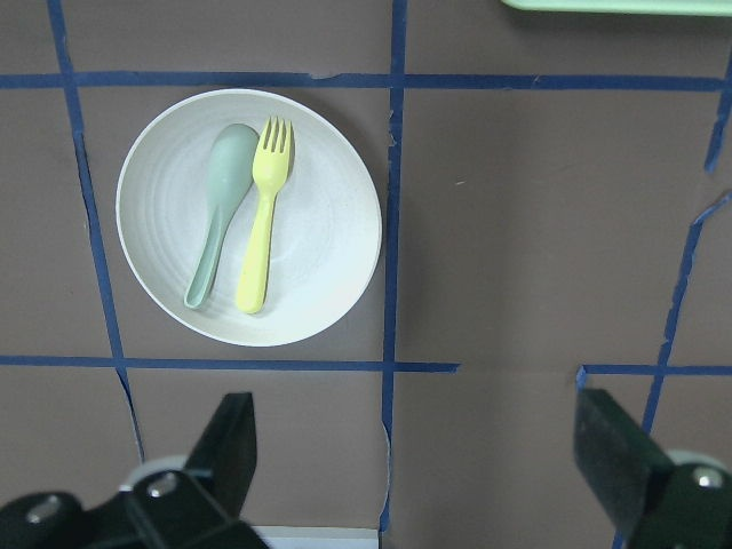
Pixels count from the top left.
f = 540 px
Prompt: Is the plate @ (x=326, y=229) less wide than 80 mm?
Response: no

Prompt: The location of the plate @ (x=326, y=229): how do I move the fork @ (x=270, y=168) there, using the camera's left/right, up/down and forward/back? Use mm. No need to be exact.
Response: right 38, down 41, forward 32

